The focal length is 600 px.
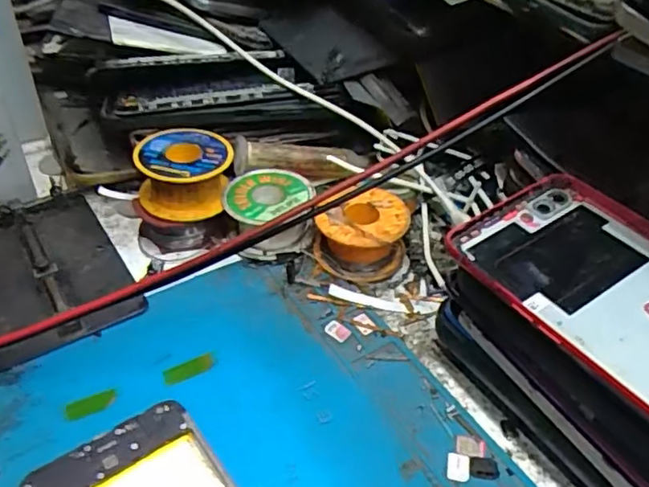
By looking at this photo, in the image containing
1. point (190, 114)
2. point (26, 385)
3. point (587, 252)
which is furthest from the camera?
point (190, 114)

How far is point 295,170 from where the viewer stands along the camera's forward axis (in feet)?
1.25

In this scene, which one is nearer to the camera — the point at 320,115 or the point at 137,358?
the point at 137,358

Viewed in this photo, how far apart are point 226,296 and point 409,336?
0.333 ft

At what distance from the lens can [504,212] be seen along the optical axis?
0.27m

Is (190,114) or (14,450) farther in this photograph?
(190,114)

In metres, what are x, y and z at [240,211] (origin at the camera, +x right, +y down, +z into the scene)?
(-0.049, -0.018, 0.346)

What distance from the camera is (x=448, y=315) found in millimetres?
288

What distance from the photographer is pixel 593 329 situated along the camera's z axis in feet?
0.72

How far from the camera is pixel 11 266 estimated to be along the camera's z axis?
34.2cm

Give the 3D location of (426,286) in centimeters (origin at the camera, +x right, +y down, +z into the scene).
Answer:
(5.9, 2.5, 34.2)

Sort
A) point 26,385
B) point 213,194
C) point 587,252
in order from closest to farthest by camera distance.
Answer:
1. point 587,252
2. point 26,385
3. point 213,194

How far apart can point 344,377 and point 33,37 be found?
1.326 ft

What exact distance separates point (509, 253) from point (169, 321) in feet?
0.58

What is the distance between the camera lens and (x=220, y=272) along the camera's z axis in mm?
343

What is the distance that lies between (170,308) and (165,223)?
51 mm

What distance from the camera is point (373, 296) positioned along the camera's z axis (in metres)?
0.33

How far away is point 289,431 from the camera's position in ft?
0.88

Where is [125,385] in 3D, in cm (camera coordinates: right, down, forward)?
(-9.5, 6.8, 28.3)

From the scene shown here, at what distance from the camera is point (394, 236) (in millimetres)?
329

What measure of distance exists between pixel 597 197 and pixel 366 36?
21.8 centimetres

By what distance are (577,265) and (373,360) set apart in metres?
0.11

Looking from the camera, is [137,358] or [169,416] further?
[137,358]
